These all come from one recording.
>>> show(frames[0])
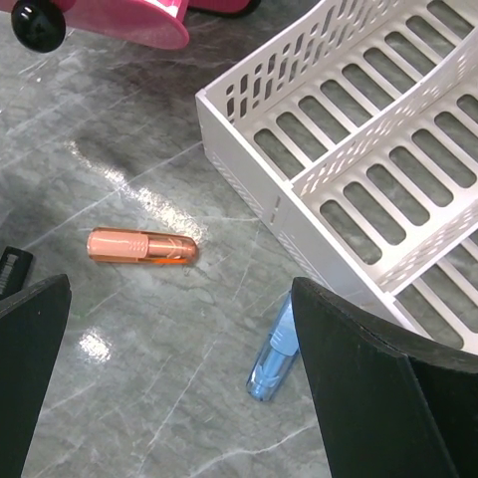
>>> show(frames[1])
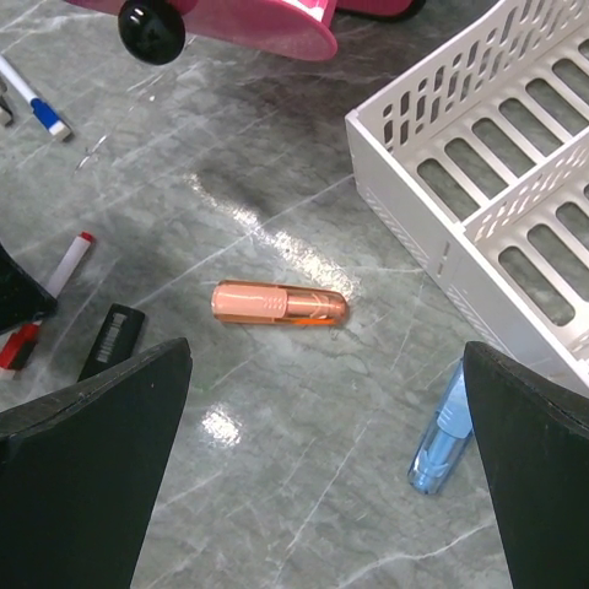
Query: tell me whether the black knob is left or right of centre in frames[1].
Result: left
